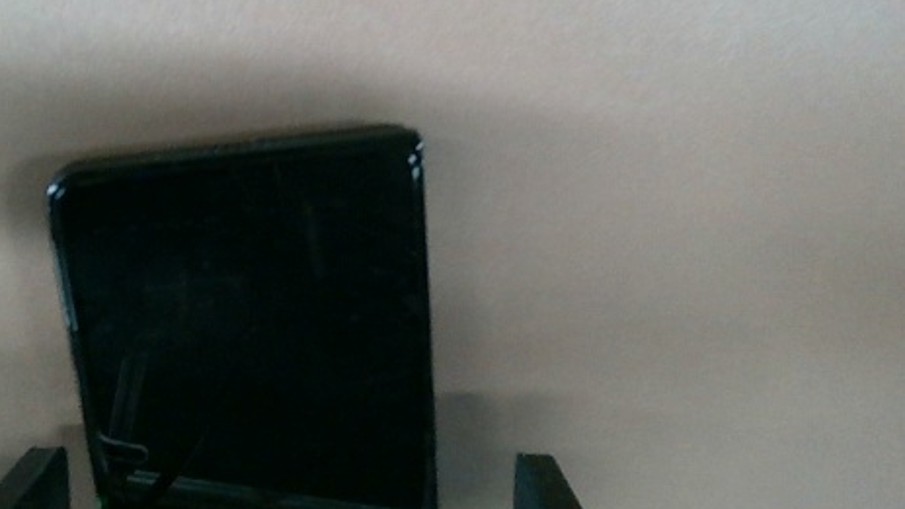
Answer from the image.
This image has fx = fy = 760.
For the hand to aim right at the small black phone located at (242, 281), up or down according to its camera?
Options: up | down
Answer:
up
Which direction and how far sideways to align the fingertips with the small black phone located at (242, 281)?
Answer:
0.9cm left
